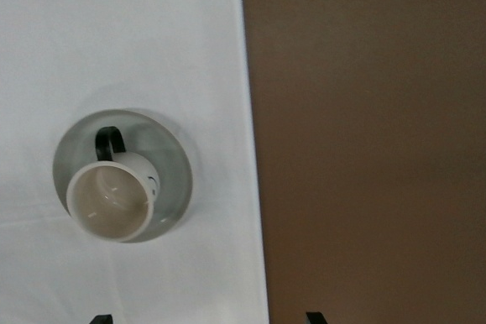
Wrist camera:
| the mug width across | 87 millimeters |
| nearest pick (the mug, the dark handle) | The dark handle |
